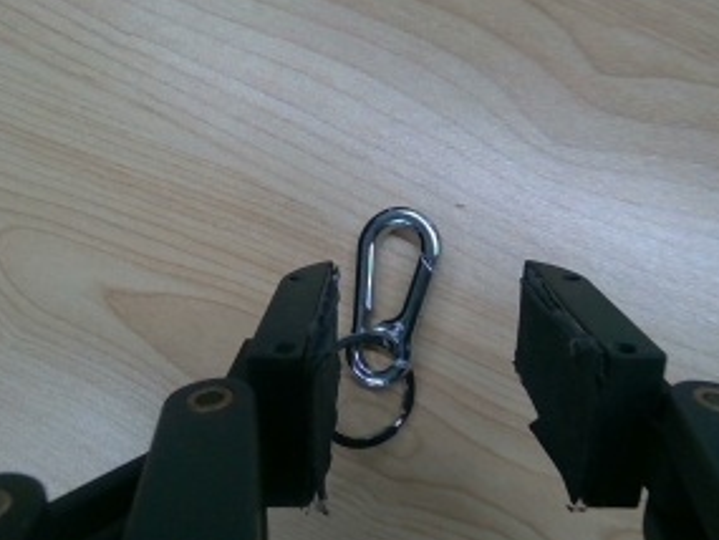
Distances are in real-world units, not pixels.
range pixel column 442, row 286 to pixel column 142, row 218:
9 centimeters.
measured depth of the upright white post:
No upright white post in view.
